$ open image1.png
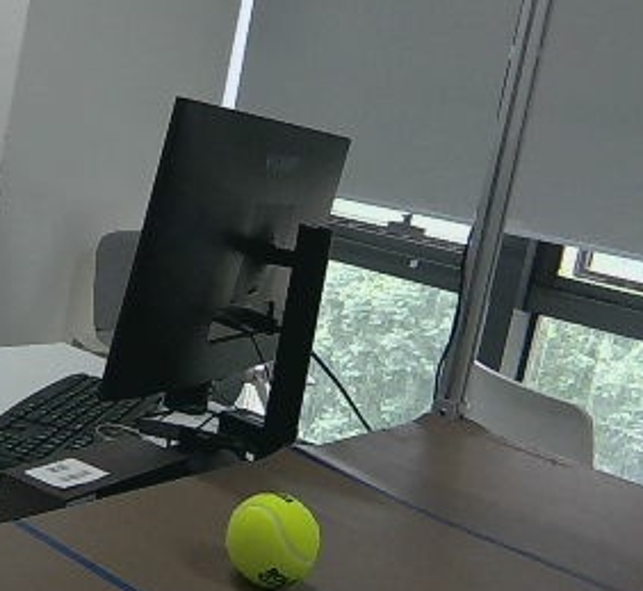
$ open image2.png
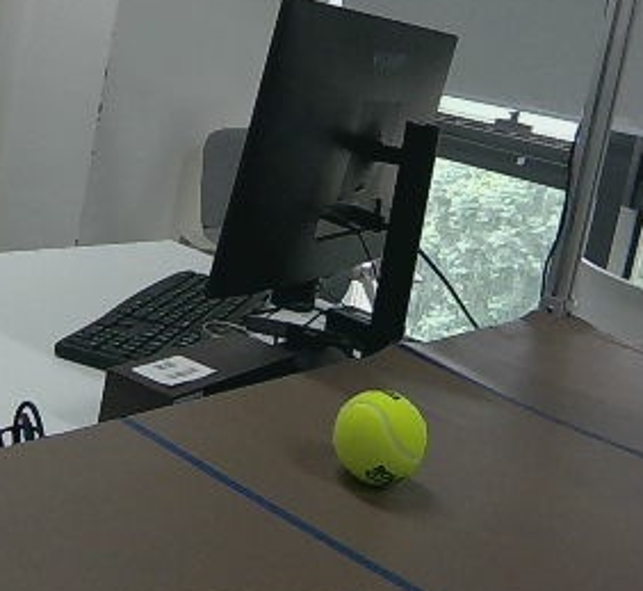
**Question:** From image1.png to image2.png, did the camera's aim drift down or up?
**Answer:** Down.

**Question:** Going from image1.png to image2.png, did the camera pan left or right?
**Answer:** Left.

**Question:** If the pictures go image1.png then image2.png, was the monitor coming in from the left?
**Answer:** Yes.

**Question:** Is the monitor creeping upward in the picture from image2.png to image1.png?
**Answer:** No.

